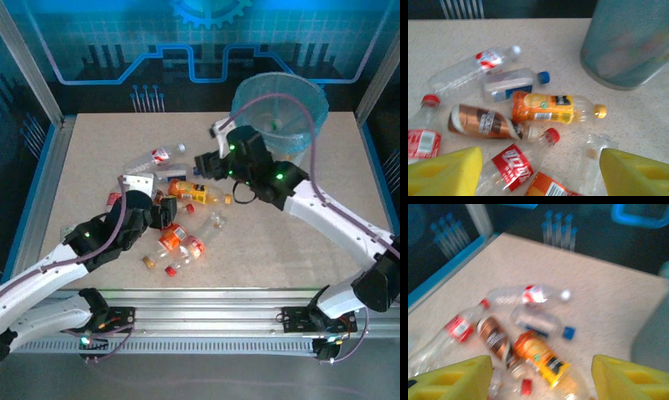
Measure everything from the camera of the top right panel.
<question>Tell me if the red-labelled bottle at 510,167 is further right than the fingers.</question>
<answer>no</answer>
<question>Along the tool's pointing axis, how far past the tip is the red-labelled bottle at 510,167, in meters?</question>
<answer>0.099 meters</answer>
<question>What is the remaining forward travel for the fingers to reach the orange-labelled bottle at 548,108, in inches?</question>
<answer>8.1 inches</answer>
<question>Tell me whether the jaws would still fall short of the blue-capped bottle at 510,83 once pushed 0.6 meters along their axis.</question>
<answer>no</answer>
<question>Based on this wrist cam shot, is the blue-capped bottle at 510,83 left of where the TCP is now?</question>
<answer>yes</answer>
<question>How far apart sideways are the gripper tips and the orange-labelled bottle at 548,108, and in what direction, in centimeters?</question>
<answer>right 1.6 centimeters</answer>
